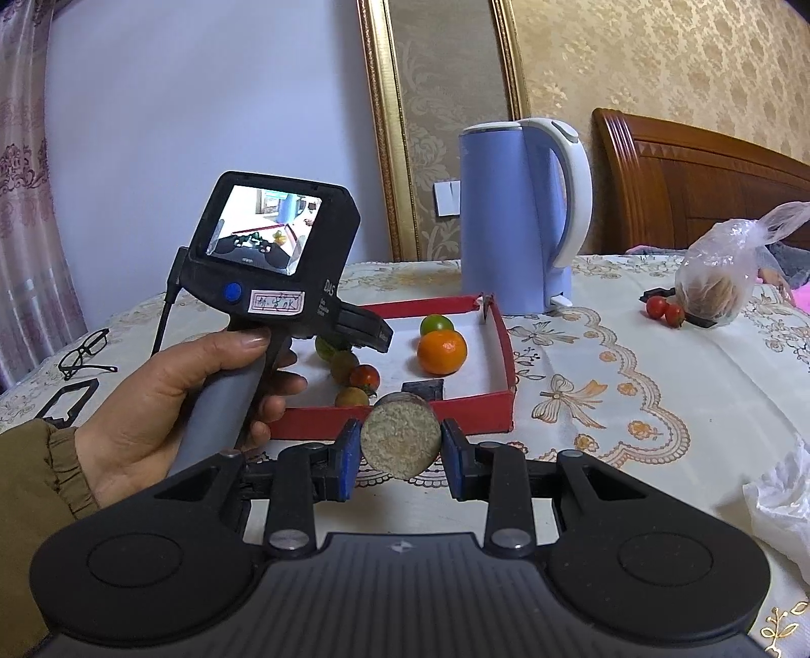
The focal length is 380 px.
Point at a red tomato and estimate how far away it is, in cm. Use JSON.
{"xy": [656, 304], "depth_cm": 37.3}
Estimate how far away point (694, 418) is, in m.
0.221
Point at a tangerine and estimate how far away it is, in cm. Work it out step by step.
Pixel: (443, 350)
Opposite edges: (417, 352), (467, 352)
Size in the image = 467 - 417 = 50 px
Actual size ≈ 4.4 cm
Distance = focal length × actual size / size in the image = 380 × 4.4 / 50 = 33.4 cm
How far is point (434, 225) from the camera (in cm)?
95.6
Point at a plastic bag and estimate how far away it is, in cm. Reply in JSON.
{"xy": [715, 277], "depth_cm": 29.9}
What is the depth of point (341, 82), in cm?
87.1
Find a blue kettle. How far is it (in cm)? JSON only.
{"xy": [524, 234], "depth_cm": 40.3}
